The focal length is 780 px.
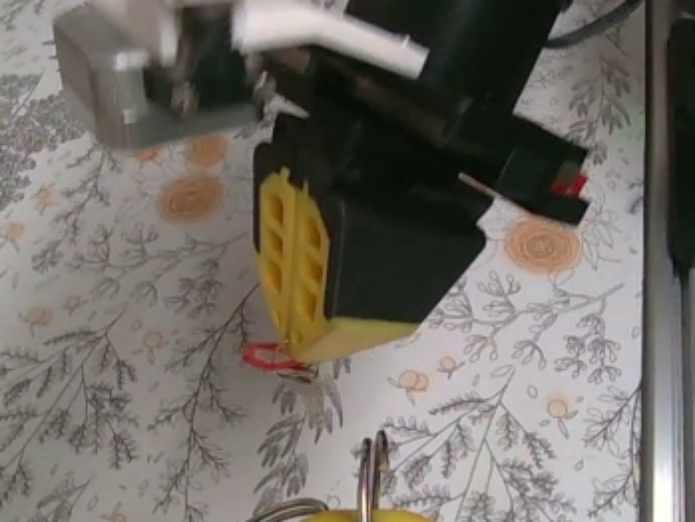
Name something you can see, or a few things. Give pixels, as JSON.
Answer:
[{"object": "keyring", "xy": [375, 471]}]

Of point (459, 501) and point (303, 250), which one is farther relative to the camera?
point (459, 501)

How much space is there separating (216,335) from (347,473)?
0.101 m

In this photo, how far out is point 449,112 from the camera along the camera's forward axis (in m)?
0.184

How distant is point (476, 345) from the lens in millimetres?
379

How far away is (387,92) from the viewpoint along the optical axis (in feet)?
0.652

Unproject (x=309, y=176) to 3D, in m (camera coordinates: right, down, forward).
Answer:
(-0.011, -0.024, 0.217)

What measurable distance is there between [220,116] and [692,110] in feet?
1.085

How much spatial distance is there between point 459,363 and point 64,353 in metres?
0.200

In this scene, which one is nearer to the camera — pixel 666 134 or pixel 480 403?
pixel 480 403

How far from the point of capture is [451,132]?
183 mm

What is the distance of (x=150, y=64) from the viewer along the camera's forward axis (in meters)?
0.163

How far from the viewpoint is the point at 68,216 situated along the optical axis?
457mm

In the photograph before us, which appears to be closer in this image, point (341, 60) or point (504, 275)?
point (341, 60)

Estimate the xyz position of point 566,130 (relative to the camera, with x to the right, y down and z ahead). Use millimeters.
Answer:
(131, -78, 464)

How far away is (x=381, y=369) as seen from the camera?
0.375 m

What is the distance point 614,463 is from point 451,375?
8.2 centimetres

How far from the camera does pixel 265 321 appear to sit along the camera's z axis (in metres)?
0.399
